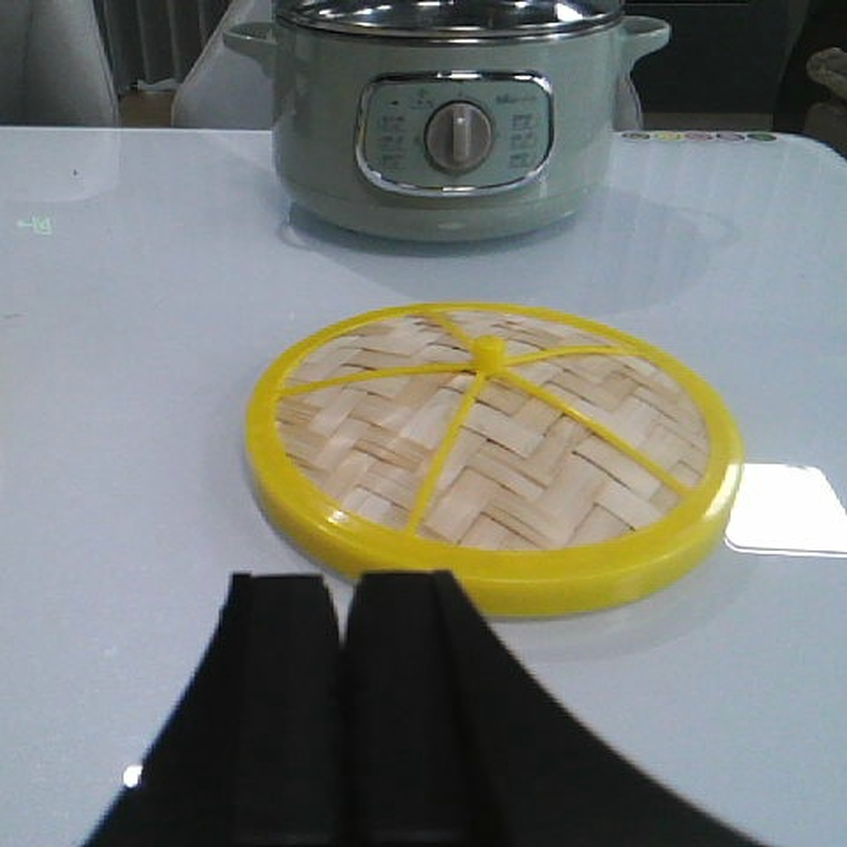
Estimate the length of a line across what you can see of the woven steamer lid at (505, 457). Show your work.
Real span ≈ 21.0 cm
Edges: (256, 389), (726, 518)
Span in the image = √((726 − 256)² + (518 − 389)²) = 487 px
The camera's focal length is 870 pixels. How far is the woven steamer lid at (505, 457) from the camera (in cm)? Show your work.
Depth = focal length × real span / span in the image = 870 × 21.0 / 487 = 37.5 cm
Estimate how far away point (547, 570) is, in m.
0.311
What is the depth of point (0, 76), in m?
0.960
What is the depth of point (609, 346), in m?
0.430
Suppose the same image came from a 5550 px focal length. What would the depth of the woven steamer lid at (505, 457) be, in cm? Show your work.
Depth = focal length × real span / span in the image = 5550 × 21.0 / 487 = 239.3 cm
